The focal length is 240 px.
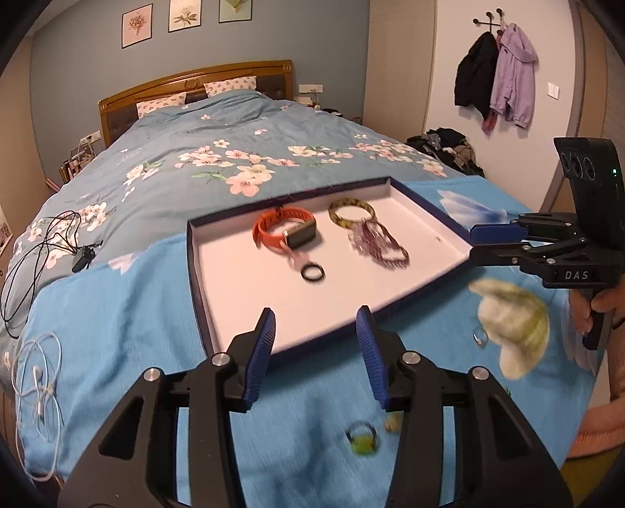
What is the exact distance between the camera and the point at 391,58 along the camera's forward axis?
1.652 m

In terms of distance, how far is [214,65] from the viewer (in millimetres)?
1475

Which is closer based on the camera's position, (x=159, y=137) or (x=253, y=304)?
(x=253, y=304)

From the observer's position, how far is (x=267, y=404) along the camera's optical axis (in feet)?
0.460

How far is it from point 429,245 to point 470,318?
10.9 centimetres

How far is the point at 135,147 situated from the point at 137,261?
110.8cm

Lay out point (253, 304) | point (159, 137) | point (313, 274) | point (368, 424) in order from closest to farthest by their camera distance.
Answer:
point (368, 424) → point (253, 304) → point (313, 274) → point (159, 137)

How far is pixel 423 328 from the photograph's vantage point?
0.622 ft

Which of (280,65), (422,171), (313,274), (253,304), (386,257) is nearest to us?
(253,304)

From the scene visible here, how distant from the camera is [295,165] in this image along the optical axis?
0.625 m

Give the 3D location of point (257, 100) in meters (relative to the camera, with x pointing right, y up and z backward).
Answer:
(-0.425, 1.117, -1.488)

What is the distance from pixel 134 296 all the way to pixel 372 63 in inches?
108.28

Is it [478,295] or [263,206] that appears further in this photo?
[263,206]

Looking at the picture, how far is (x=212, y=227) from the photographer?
264 millimetres

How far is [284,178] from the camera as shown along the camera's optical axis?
1.753 ft

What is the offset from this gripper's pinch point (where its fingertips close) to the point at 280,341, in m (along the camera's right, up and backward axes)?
(-0.027, -0.036, -0.049)

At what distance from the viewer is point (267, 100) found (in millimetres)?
1535

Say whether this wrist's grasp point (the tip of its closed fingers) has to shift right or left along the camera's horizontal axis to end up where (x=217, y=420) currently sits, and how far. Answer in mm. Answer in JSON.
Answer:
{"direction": "left", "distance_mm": 26}

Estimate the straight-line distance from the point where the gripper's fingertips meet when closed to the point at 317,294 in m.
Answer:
0.086

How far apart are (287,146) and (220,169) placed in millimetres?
402

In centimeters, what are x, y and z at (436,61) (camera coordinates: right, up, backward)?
(97.4, 152.4, -128.1)

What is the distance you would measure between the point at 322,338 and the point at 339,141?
2.995 feet

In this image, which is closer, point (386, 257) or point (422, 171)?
point (386, 257)

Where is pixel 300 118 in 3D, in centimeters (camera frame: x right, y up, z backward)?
(-8.2, 76.6, -122.8)

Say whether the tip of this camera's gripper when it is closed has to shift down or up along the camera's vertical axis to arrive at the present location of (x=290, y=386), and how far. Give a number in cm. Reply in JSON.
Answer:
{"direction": "down", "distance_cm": 6.1}

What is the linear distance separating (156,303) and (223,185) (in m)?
0.344

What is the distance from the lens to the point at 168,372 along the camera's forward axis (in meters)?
0.145
